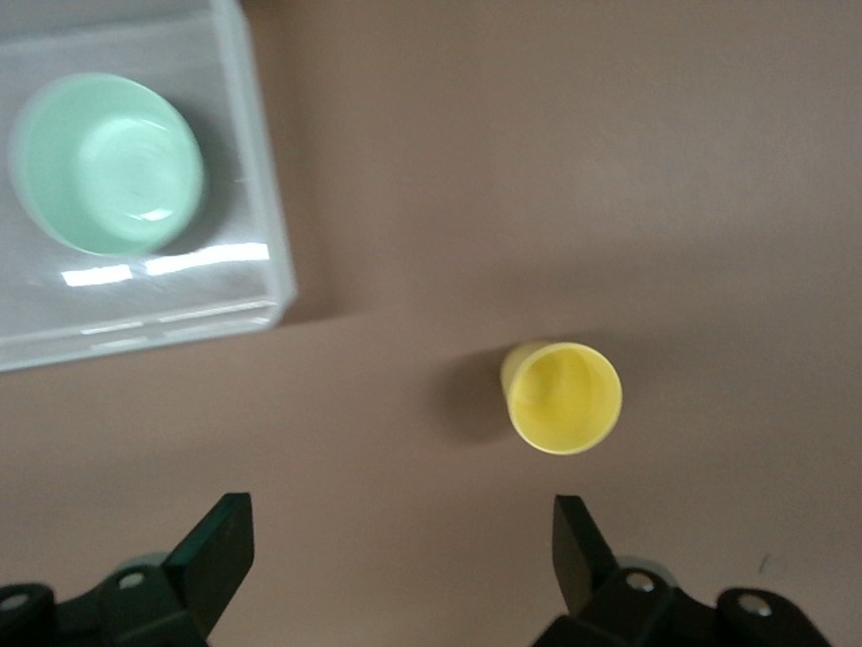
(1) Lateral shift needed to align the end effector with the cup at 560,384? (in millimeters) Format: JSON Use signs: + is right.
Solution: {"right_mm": 112}
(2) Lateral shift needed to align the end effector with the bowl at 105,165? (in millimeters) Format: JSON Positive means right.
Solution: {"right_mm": -239}
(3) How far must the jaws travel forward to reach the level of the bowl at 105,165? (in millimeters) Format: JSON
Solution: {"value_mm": 241}
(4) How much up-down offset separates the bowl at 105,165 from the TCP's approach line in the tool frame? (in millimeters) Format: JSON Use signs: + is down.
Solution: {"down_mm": -166}
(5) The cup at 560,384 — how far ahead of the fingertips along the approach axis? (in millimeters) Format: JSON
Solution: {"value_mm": 260}
